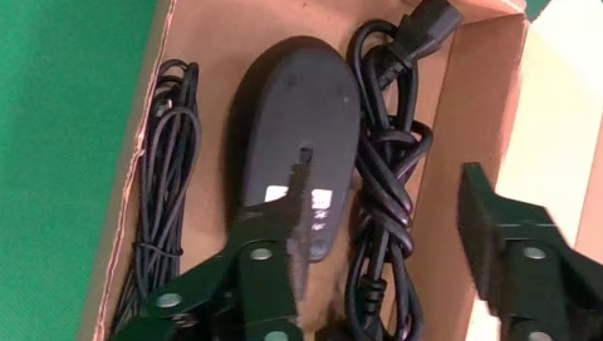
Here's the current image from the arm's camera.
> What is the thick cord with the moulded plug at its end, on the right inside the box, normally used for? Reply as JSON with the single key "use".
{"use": "supplying mains electricity to a device"}
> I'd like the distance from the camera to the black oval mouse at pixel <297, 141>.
0.253 m
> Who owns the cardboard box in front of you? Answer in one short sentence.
I can't tell from the photo who owns the box.
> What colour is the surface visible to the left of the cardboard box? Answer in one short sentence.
The surface is green.
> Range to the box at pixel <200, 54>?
0.251 m
